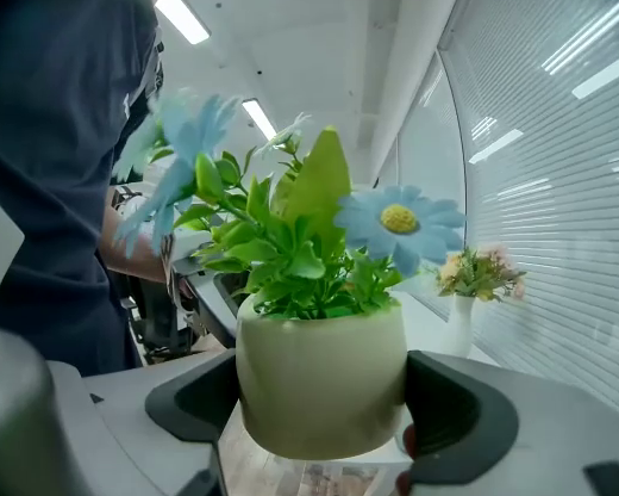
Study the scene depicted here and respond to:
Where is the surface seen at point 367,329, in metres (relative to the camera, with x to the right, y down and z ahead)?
(0.024, 0.035, 0.069)

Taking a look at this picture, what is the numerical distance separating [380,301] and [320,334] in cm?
3.3

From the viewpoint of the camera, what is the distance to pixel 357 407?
0.203ft

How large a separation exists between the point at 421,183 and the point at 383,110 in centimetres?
155.9

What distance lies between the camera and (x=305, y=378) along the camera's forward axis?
2.54 inches

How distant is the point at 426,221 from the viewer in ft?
0.232

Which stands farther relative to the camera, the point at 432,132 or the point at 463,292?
the point at 432,132

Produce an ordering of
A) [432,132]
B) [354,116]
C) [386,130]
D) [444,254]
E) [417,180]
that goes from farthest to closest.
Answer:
[354,116] → [386,130] → [417,180] → [432,132] → [444,254]

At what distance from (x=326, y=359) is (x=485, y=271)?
0.478 metres

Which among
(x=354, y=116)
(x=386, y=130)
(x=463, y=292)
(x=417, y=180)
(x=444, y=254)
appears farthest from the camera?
(x=354, y=116)

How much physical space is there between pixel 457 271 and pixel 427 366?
42.4 centimetres

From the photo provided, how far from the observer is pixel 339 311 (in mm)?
78

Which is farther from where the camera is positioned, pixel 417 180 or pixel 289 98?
pixel 289 98

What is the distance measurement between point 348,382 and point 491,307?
70.7cm

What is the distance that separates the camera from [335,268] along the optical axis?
82 mm

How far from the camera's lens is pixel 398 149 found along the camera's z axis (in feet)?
5.317

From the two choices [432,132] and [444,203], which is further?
[432,132]

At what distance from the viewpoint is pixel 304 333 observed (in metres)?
0.068

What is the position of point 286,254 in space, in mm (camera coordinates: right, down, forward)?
(-10, 3, 78)

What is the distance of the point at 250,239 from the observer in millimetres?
81

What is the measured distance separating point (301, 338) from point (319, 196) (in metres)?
0.061

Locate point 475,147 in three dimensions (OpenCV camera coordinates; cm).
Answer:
(66.6, -42.8, 50.5)

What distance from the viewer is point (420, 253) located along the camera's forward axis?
6.2 centimetres
